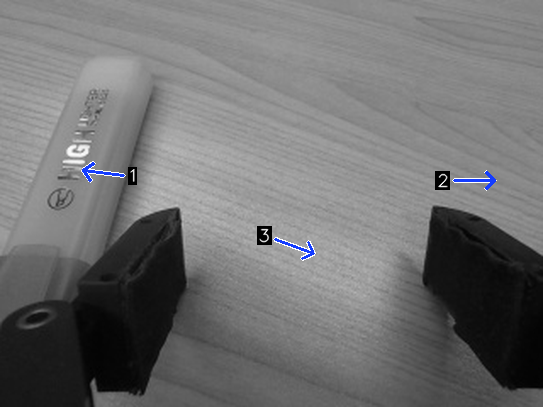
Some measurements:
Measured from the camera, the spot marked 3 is eleven centimetres away.
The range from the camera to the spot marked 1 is eleven centimetres.
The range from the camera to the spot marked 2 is twelve centimetres.
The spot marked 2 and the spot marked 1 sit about thirteen centimetres from each other.
